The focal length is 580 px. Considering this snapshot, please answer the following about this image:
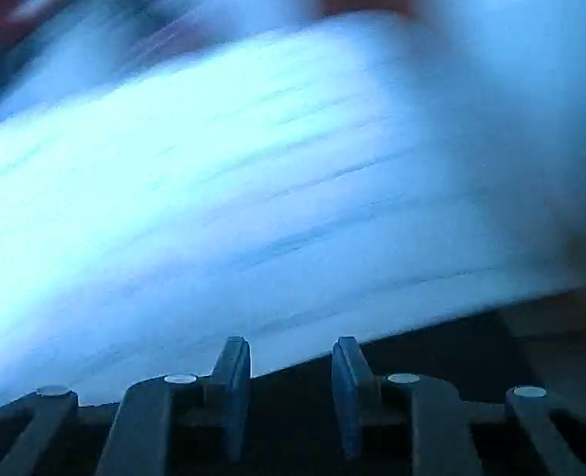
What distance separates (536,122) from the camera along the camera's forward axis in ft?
3.603

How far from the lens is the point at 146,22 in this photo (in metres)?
2.175

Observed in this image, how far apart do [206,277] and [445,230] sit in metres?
0.141

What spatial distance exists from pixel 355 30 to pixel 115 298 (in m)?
0.514

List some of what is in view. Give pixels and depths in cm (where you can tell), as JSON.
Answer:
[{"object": "white bed", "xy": [110, 225], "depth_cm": 42.9}, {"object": "dark pants", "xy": [374, 372]}]

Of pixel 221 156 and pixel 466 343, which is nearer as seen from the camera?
pixel 466 343

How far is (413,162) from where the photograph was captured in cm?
38.9

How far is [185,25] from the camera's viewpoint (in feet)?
7.586

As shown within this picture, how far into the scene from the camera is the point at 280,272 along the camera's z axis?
32.4cm

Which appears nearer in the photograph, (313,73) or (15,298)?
(15,298)

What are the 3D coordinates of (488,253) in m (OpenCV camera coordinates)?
(0.104, 0.009, 0.294)

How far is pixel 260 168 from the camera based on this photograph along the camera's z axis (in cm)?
43.6

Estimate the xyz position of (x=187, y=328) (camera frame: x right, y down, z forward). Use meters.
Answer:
(-0.057, 0.049, 0.306)

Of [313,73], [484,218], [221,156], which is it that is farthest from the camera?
[313,73]

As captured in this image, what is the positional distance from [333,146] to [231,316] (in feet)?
0.608

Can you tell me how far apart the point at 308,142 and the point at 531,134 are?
0.859m

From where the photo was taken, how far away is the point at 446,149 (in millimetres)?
400

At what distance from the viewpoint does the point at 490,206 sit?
1.090 ft
